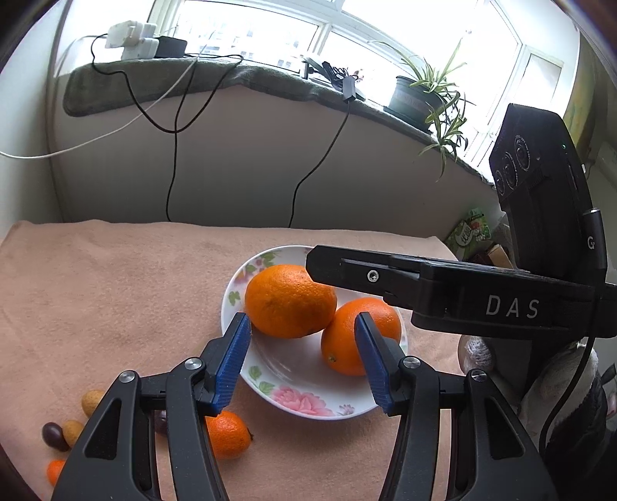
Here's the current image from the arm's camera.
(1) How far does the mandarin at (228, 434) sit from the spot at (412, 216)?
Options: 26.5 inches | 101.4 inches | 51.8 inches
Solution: 26.5 inches
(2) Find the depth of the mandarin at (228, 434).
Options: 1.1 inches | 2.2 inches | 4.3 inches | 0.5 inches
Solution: 4.3 inches
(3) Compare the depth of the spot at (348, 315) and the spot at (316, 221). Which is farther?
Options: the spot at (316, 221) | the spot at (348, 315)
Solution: the spot at (316, 221)
